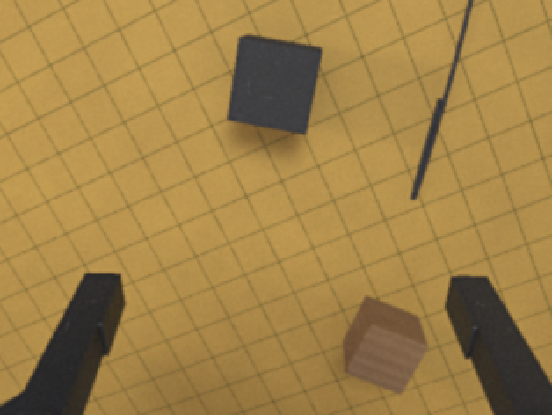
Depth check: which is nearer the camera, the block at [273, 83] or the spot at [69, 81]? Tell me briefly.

Going with the block at [273, 83].

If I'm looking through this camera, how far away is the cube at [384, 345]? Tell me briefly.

Estimated at 370mm.

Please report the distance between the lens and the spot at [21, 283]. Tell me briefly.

Roughly 421mm from the viewpoint.

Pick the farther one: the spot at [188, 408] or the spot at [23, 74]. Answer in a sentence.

The spot at [188, 408] sits farther back.

